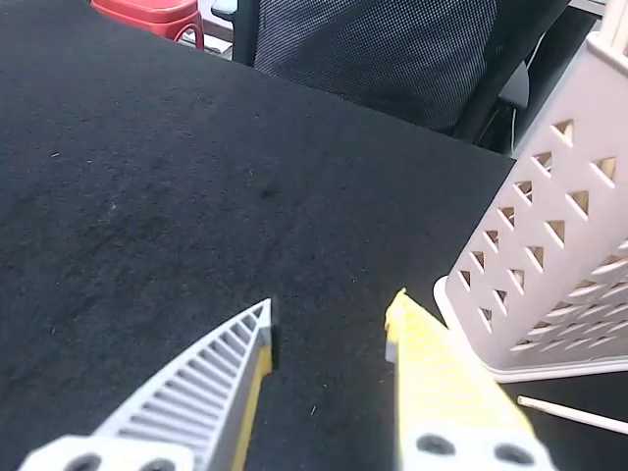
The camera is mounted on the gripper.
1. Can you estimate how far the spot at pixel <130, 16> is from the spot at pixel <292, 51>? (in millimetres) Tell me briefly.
Somewhere around 994 mm.
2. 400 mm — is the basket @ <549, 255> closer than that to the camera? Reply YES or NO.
YES
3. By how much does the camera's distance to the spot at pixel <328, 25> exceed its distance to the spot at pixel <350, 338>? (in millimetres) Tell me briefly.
Roughly 351 mm farther from the camera.
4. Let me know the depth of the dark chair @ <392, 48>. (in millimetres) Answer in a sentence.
The camera is 593 mm from the dark chair @ <392, 48>.
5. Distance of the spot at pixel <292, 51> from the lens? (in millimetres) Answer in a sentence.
It's roughly 642 mm from the lens.
